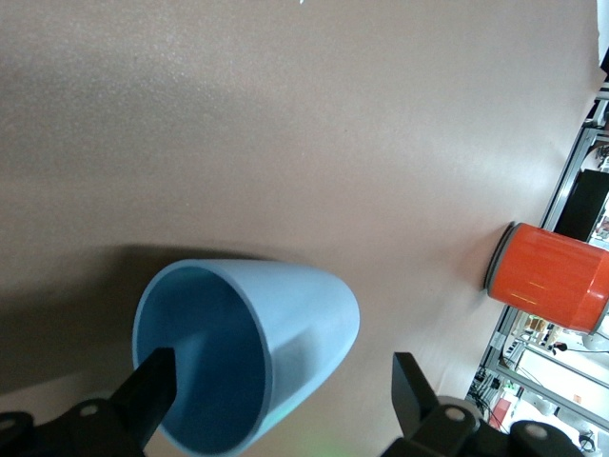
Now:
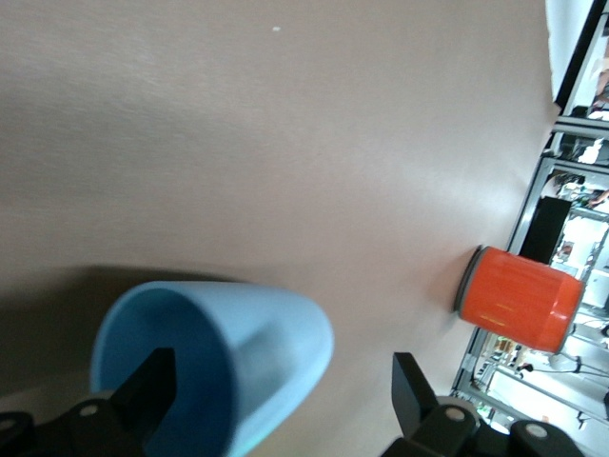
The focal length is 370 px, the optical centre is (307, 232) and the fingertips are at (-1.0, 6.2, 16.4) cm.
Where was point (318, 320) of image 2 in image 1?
[345, 297]
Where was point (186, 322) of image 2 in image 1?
[219, 298]
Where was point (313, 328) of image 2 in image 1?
[340, 306]
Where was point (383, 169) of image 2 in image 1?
[412, 145]
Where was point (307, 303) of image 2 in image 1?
[334, 280]
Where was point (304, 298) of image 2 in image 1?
[330, 276]
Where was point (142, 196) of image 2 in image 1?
[173, 176]
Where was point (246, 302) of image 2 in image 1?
[275, 280]
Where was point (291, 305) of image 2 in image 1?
[318, 283]
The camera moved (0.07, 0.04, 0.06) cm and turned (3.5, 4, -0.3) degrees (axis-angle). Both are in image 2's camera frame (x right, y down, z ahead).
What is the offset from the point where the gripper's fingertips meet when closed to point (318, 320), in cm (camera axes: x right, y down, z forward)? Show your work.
Same point in image 1: (345, 297)
Lens distortion: small
With the camera's turn undone = (345, 297) rotated by (-3.5, -4, 0.3) degrees = (319, 320)
Disparity in x = 319 - 318 = 1 px, too small to triangulate
Depth by eye: about 19.4 cm
Right of the camera = (x - centre x) * depth / focal length = (318 - 307) * 19.4 / 370 = 0.6 cm
Down from the camera = (y - centre y) * depth / focal length = (320 - 232) * 19.4 / 370 = 4.6 cm
Offset = (right, down, depth) - fingertips = (0.6, 4.6, 19.4) - (-1.0, 6.2, 16.4) = (1.6, -1.6, 3.0) cm
Between the fingers? no
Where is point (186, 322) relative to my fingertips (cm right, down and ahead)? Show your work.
Same point in image 1: (219, 298)
Lens distortion: small
With the camera's turn undone = (219, 298) rotated by (-3.5, -4, 0.3) degrees = (189, 323)
Disparity in x = 189 - 186 = 3 px, too small to triangulate
Depth by eye: about 18.0 cm
Right of the camera = (x - centre x) * depth / focal length = (186 - 307) * 18.0 / 370 = -5.9 cm
Down from the camera = (y - centre y) * depth / focal length = (322 - 232) * 18.0 / 370 = 4.4 cm
Offset = (right, down, depth) - fingertips = (-5.9, 4.4, 18.0) - (-1.0, 6.2, 16.4) = (-4.9, -1.8, 1.6) cm
Between the fingers? no
